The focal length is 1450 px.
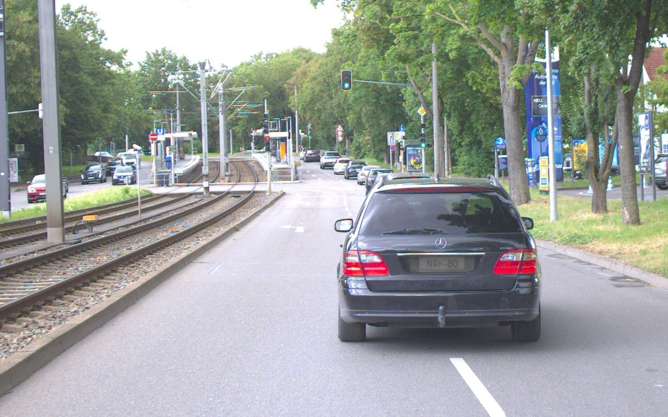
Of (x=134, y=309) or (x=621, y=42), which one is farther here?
(x=621, y=42)

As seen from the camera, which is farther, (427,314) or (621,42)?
(621,42)

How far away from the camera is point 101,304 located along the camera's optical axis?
1591cm

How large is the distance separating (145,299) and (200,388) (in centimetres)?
628

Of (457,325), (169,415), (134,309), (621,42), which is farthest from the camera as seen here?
(621,42)

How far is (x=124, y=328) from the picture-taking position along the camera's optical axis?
1431 centimetres

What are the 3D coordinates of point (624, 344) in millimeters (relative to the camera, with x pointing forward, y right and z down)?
(12878, 2582, 1198)

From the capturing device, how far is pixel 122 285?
19.1 meters

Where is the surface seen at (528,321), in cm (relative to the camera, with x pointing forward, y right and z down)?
(1158, 155, 90)

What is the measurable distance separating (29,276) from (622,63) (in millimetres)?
12520

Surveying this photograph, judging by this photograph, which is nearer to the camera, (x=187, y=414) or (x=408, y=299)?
(x=187, y=414)

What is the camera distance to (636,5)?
80.7 feet

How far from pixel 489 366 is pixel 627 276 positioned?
9689mm

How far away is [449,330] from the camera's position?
38.2 feet

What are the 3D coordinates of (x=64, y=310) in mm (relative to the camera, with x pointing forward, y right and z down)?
(15549, -2875, 1085)

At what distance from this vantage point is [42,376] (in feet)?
35.3

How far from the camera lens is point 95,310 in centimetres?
1528

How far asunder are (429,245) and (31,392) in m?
3.38

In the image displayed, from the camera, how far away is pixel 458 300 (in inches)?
457

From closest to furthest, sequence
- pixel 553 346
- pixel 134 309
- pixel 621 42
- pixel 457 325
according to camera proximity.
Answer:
pixel 457 325 → pixel 553 346 → pixel 134 309 → pixel 621 42

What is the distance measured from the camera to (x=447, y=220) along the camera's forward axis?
11615 millimetres

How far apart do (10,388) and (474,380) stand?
3.38 m

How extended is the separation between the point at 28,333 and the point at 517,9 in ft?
56.4
